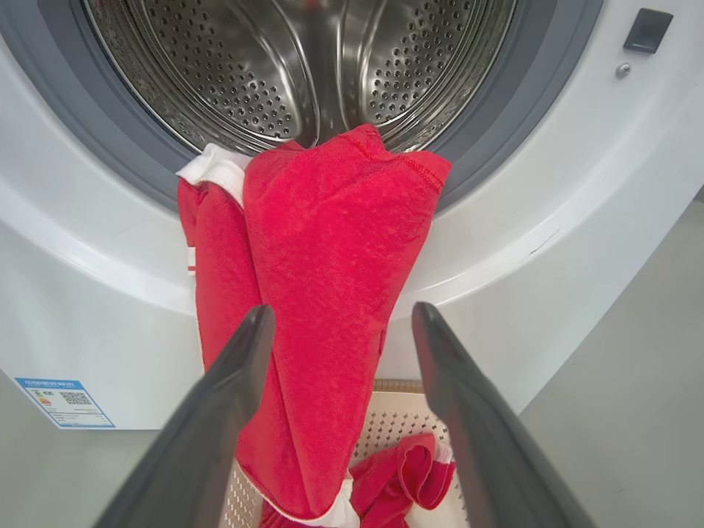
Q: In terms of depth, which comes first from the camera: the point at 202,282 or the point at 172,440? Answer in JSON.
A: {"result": "point at 172,440"}
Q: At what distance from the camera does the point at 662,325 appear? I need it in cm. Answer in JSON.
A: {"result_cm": 68.0}
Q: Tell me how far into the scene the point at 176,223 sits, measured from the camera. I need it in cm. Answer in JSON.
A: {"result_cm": 26.1}
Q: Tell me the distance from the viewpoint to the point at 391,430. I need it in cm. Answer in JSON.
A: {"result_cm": 40.8}
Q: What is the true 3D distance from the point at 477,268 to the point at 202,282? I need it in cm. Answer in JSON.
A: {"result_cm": 21.8}
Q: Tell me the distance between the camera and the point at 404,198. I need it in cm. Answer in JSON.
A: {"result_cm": 22.7}
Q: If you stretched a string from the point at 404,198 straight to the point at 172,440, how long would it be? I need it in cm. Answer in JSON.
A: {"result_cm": 19.2}
